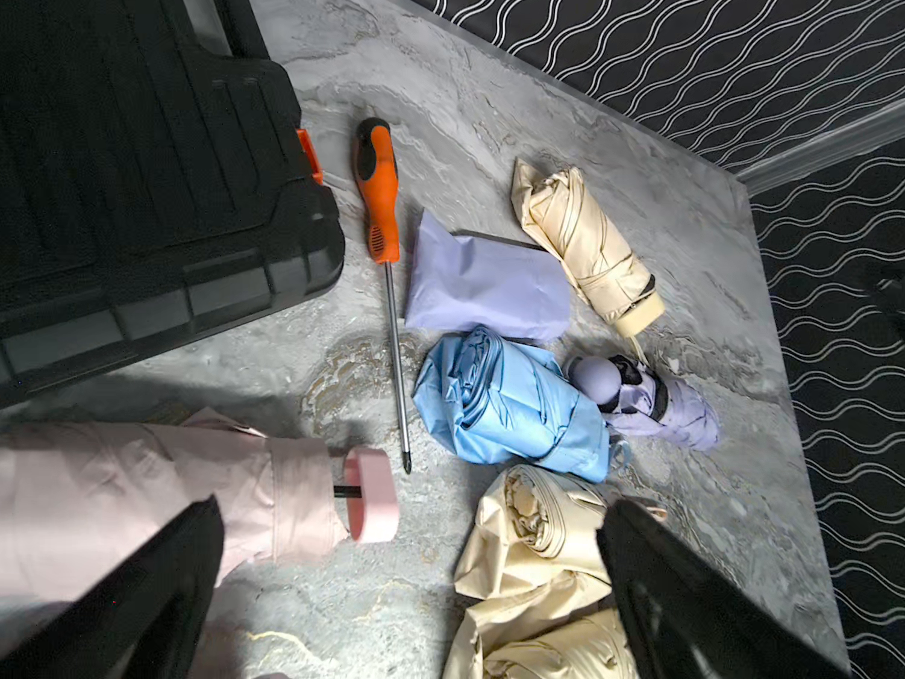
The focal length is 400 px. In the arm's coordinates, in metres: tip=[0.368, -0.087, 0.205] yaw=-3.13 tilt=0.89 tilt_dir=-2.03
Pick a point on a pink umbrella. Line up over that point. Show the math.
Pink umbrella: at (146, 500)
Spot straight below the gripper: (288, 476)
Offset right in the image ≈ -0.060 m
Offset up in the image ≈ -0.005 m
Image right, in the arm's axes = (cos(yaw), sin(yaw)) = (cos(-3.13), sin(-3.13)) = (-1.000, -0.012)
Image up, in the arm's axes = (-sin(yaw), cos(yaw)) = (0.012, -1.000)
Move = offset right · image right + offset up · image up = -0.060 · (-1.000, -0.012) + (-0.005) · (0.012, -1.000) = (0.060, 0.006) m
Goal = tip + move = (0.368, -0.087) + (0.060, 0.006) = (0.428, -0.081) m
Distance to move = √(0.060² + 0.006²) = 0.060 m
Already lined up (within 0.02 m)? 0.060 ≥ 0.02, so no
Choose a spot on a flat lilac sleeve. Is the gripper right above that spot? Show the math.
Flat lilac sleeve: at (484, 288)
Spot straight below the gripper: (288, 476)
Offset right in the image ≈ 0.157 m
Offset up in the image ≈ 0.127 m
Image right, in the arm's axes = (cos(yaw), sin(yaw)) = (cos(-3.13), sin(-3.13)) = (-1.000, -0.012)
Image up, in the arm's axes = (-sin(yaw), cos(yaw)) = (0.012, -1.000)
Move = offset right · image right + offset up · image up = 0.157 · (-1.000, -0.012) + 0.127 · (0.012, -1.000) = (-0.155, -0.129) m
Goal = tip + move = (0.368, -0.087) + (-0.155, -0.129) = (0.213, -0.216) m
Distance to move = √((-0.155)² + (-0.129)²) = 0.202 m
Lined up (within 0.02 m)? 0.202 ≥ 0.02, so no
